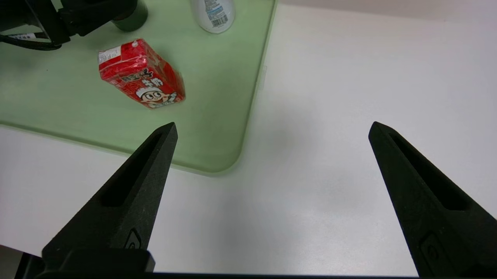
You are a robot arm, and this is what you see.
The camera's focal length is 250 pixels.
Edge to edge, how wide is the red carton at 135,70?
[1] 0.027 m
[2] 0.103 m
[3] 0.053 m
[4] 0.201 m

3

